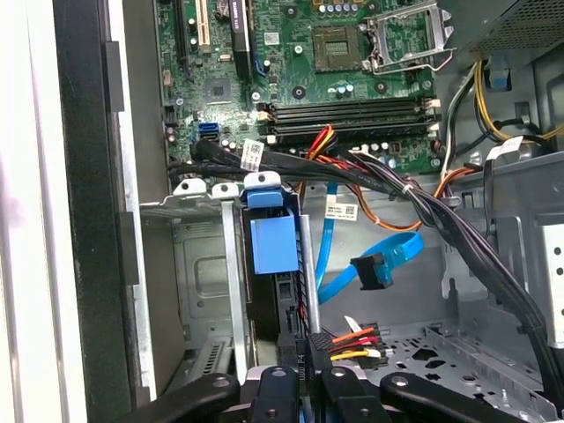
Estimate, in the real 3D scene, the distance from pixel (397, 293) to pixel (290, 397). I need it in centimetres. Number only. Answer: 25.7
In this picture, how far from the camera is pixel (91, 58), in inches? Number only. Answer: 5.8
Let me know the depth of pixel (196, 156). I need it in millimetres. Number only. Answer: 274
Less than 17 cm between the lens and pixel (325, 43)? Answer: No.
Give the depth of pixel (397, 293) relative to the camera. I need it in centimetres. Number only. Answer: 32.8
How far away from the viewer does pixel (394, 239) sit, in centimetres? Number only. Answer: 21.1
